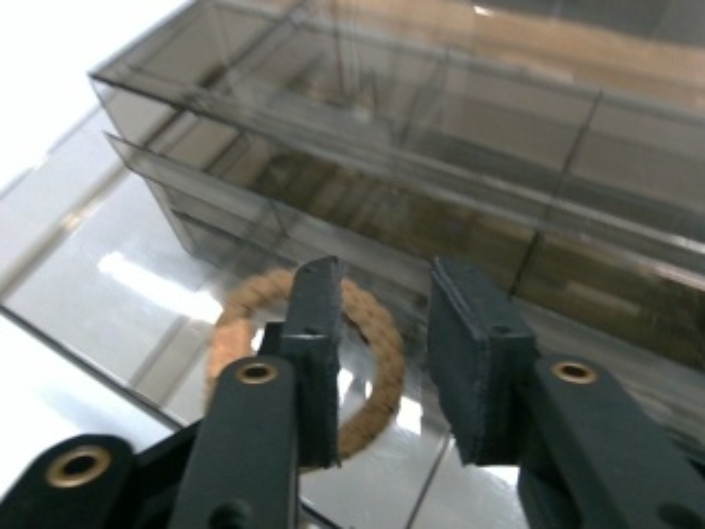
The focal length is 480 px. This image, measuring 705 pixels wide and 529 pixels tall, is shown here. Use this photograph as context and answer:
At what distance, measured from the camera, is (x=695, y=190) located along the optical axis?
0.235 meters

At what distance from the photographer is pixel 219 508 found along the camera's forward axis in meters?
0.046

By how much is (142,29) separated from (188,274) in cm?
25.2

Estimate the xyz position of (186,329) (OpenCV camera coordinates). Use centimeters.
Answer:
(-7.7, 3.0, 22.0)

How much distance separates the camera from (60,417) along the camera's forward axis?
199mm

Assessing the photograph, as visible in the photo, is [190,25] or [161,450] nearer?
[161,450]

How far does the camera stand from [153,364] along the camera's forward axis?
21.0cm

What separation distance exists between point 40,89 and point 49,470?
0.372 m

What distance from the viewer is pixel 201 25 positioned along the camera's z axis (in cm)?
18.2

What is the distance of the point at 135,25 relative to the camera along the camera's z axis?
38.1 cm

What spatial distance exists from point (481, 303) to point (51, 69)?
1.298 ft

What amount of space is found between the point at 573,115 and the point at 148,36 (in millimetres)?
207

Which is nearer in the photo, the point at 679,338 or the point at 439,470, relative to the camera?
the point at 439,470

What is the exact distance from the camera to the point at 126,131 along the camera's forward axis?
170 millimetres

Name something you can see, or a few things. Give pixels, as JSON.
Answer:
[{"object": "ring", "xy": [228, 331]}]

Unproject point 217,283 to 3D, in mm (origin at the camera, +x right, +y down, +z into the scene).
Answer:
(-66, 9, 233)

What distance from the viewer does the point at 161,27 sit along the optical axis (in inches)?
6.77
